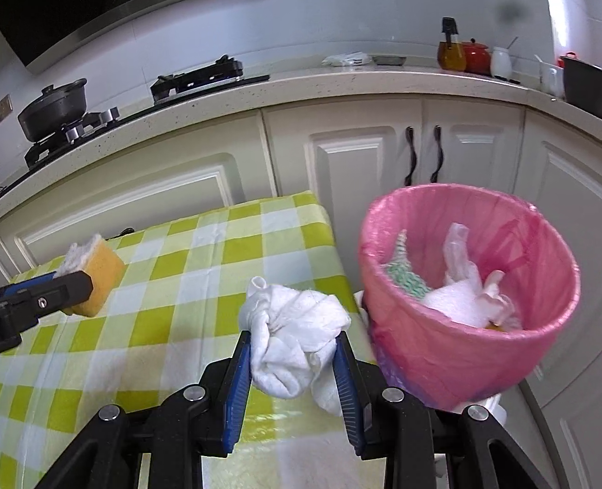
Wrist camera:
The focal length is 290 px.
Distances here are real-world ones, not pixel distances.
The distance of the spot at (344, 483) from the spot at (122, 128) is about 21.3 inches.
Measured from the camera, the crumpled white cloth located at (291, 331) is 4.2 inches away.
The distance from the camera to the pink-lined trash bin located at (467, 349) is 6.5 inches.
